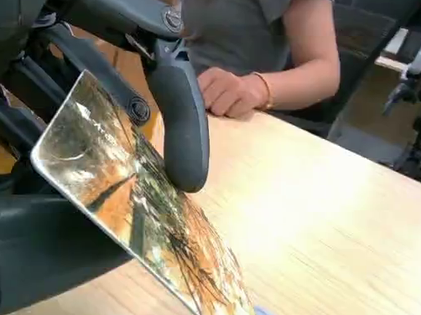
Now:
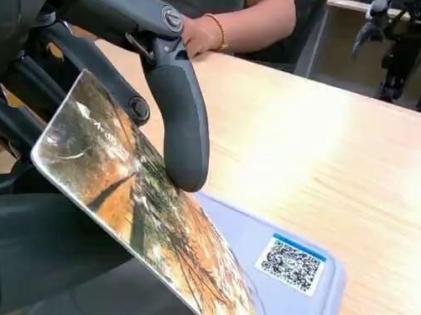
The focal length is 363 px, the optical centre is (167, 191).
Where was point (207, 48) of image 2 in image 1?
[252, 106]
